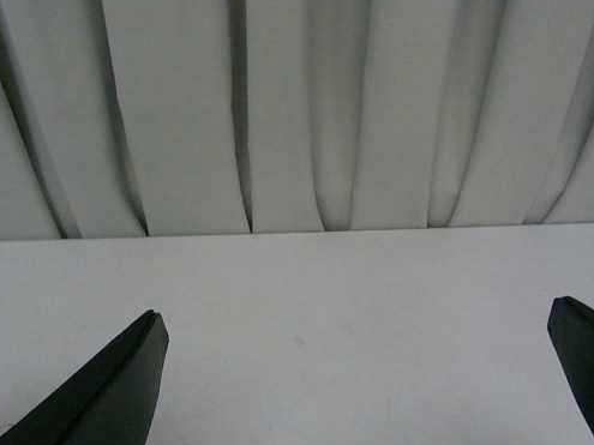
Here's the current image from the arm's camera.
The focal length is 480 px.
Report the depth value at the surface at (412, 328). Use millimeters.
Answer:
Maybe 465 mm.
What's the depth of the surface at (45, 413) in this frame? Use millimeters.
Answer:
It's roughly 71 mm from the lens.
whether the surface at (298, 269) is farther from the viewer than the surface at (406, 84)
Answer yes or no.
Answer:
yes
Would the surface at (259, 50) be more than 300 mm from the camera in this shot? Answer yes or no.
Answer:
yes
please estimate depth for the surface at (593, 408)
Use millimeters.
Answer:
88 mm, roughly.
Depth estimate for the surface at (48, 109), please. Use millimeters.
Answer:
The camera is 475 mm from the surface at (48, 109).
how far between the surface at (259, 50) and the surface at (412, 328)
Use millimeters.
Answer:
301 mm or so.
